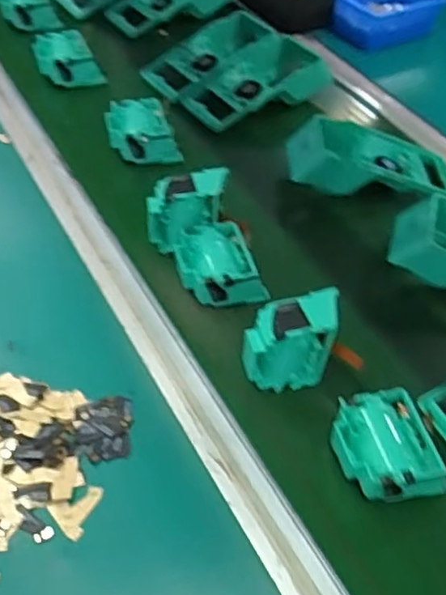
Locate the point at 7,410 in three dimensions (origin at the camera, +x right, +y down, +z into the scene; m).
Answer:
(-0.171, 0.089, 0.469)

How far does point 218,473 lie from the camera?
1.467 ft

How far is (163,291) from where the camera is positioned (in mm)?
593

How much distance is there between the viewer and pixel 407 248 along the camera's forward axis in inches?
23.55

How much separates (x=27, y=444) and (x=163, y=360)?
135mm

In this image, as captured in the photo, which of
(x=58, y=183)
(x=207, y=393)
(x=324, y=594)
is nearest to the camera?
(x=324, y=594)

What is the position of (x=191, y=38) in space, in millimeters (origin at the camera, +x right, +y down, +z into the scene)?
(-45, -353, 892)

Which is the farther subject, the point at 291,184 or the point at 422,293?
the point at 291,184

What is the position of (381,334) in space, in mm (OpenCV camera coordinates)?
(146, 36, 570)

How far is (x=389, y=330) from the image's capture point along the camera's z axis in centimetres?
57.4

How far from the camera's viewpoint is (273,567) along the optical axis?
1.314ft

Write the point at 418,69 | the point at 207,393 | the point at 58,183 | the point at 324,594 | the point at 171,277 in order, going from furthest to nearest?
the point at 418,69, the point at 58,183, the point at 171,277, the point at 207,393, the point at 324,594

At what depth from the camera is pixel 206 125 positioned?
0.785 metres

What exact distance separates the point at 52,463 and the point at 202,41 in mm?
653

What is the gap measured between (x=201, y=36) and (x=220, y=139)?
0.198 m

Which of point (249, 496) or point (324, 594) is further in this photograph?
point (249, 496)

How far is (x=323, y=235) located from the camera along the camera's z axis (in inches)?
26.49

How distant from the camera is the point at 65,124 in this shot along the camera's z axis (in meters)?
0.808

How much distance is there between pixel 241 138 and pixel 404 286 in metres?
0.294

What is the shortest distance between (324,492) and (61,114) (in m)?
0.594

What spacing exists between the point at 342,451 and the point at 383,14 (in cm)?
78.6

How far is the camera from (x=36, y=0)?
0.949 metres

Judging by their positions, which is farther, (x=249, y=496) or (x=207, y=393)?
(x=207, y=393)
